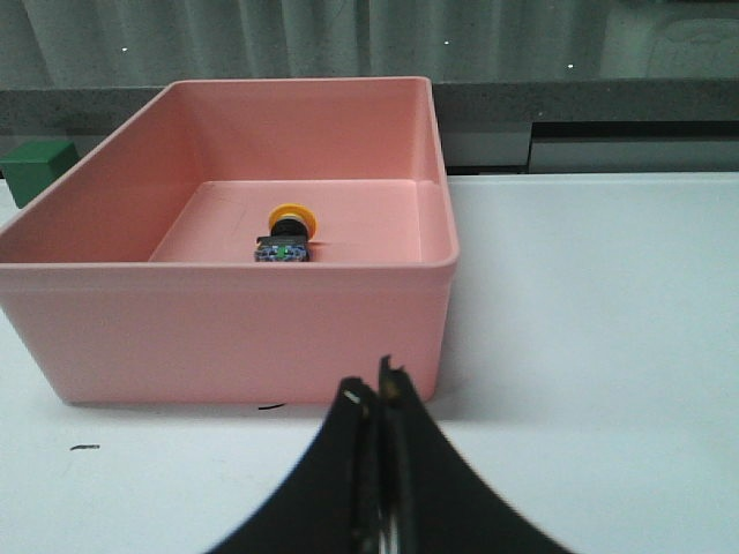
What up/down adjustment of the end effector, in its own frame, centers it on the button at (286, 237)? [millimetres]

Move 58 mm down.

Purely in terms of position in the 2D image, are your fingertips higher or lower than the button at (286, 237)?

In the 2D image, the fingertips appear lower than the button at (286, 237).

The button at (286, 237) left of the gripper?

yes

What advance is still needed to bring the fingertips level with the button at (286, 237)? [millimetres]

302 mm more.

